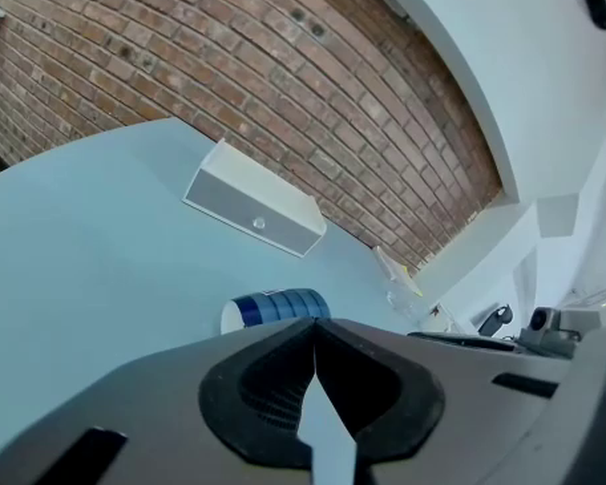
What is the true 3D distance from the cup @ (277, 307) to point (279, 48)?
About 609 mm
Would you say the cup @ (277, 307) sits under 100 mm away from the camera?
No
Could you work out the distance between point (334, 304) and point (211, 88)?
About 621 mm
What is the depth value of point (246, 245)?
About 318 mm
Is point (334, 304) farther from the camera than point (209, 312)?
Yes
